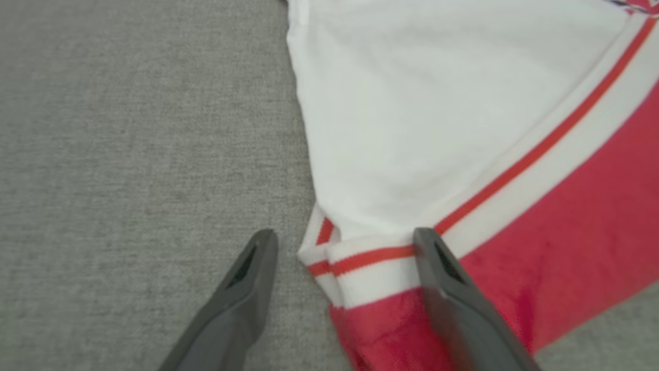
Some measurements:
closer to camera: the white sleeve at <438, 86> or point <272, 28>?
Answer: the white sleeve at <438, 86>
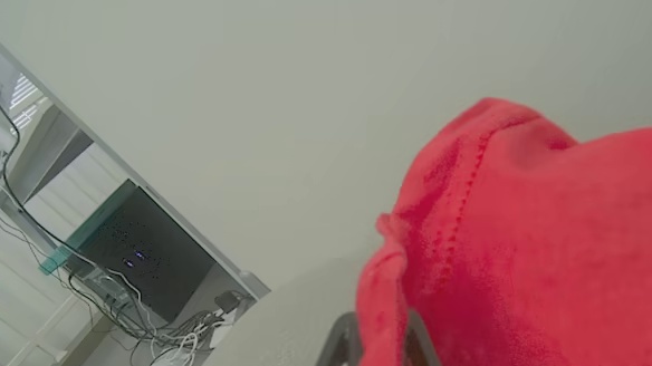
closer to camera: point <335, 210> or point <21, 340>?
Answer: point <335, 210>
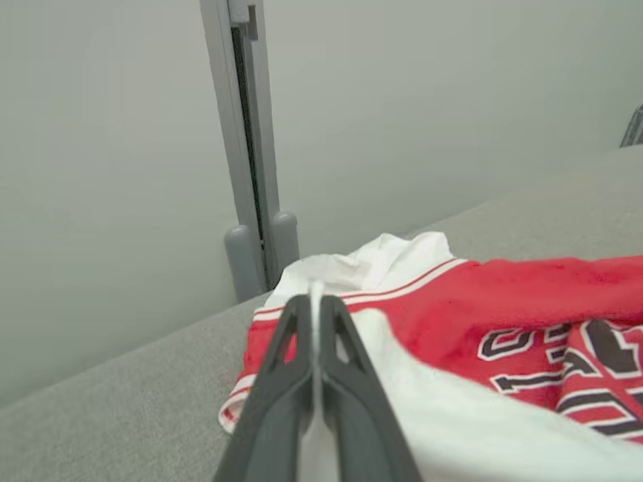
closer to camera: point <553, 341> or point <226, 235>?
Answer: point <553, 341>
